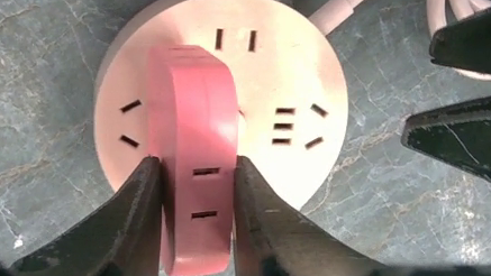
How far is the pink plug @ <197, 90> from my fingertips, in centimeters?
About 3.2 centimeters
